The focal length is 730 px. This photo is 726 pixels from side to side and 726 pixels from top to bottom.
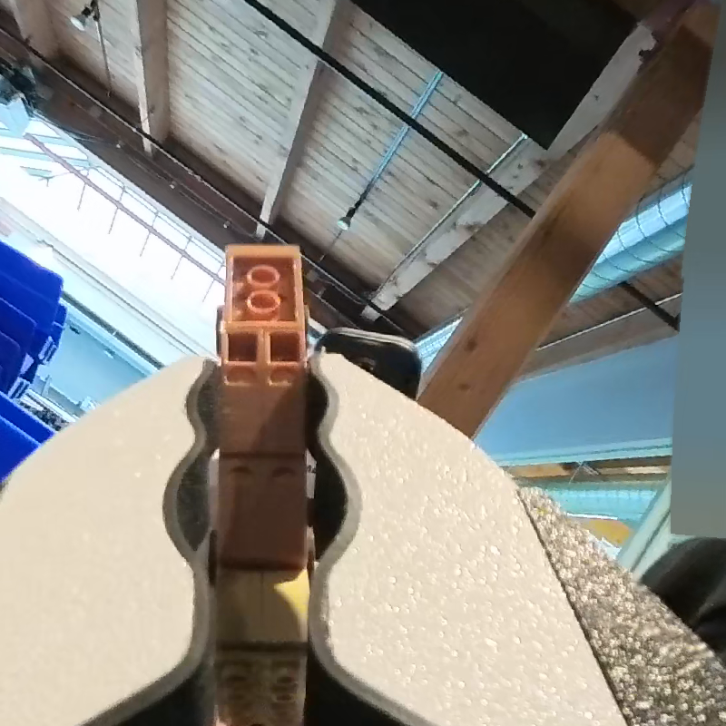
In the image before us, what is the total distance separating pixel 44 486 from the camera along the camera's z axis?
0.087 m

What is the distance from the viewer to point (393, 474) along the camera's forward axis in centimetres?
9.6

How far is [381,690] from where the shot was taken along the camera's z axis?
67 millimetres

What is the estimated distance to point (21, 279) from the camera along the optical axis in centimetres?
65.9

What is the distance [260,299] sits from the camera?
0.448 ft

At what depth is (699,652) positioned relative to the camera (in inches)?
2.97

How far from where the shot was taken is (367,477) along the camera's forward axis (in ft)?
0.313
